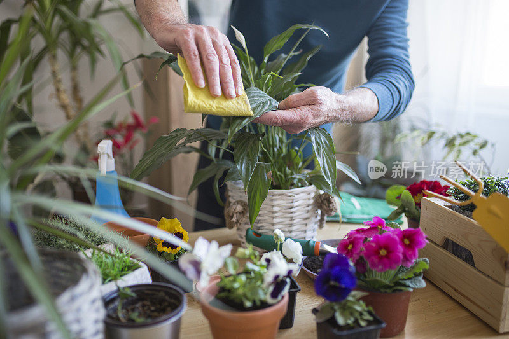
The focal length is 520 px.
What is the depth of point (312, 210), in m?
1.100
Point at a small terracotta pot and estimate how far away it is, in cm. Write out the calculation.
Pixel: (133, 233)
Edges: (104, 225), (156, 226)
Apparent size = sqrt((156 - 104)^2 + (226 - 225)^2) = 52 px
Physical size ≈ 9.9 cm
Depth = focal length * physical size / apparent size = 520 * 9.9 / 52 = 99.0 cm
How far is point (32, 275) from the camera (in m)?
0.602
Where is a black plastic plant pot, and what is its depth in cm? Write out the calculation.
Pixel: (291, 305)
Edges: (285, 327), (294, 279)
Apparent size = sqrt((294 - 285)^2 + (327 - 279)^2) = 49 px
Physical size ≈ 8.0 cm
Depth = focal length * physical size / apparent size = 520 * 8.0 / 49 = 84.9 cm
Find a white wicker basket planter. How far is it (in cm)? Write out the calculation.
Pixel: (281, 212)
Edges: (228, 203), (319, 217)
Apparent size = sqrt((319 - 228)^2 + (217 - 203)^2) = 92 px
Physical size ≈ 18.9 cm
Depth = focal length * physical size / apparent size = 520 * 18.9 / 92 = 106.8 cm
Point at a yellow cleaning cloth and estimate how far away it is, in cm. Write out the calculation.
Pixel: (209, 101)
Edges: (184, 85), (252, 116)
Apparent size = sqrt((252 - 184)^2 + (116 - 85)^2) = 75 px
Physical size ≈ 13.3 cm
Depth = focal length * physical size / apparent size = 520 * 13.3 / 75 = 92.2 cm
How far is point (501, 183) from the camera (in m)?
0.941
